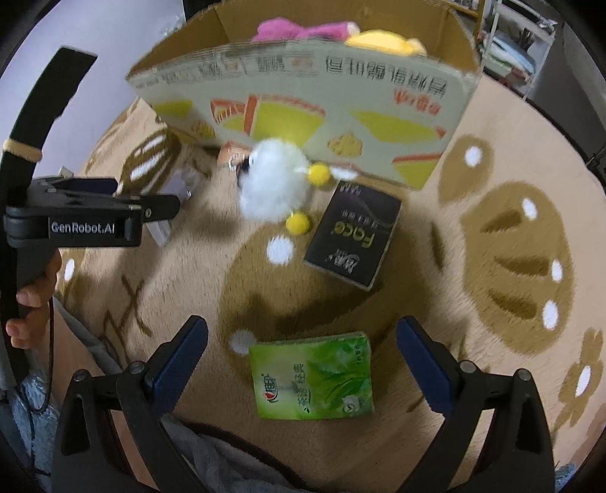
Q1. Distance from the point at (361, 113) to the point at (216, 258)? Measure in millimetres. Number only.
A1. 148

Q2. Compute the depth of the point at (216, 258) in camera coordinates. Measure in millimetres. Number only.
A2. 179

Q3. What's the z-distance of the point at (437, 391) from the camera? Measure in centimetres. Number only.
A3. 6.3

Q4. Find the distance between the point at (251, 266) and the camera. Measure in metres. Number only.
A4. 0.172

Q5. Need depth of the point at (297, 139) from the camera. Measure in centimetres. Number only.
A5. 15.5

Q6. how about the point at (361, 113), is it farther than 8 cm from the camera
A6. Yes

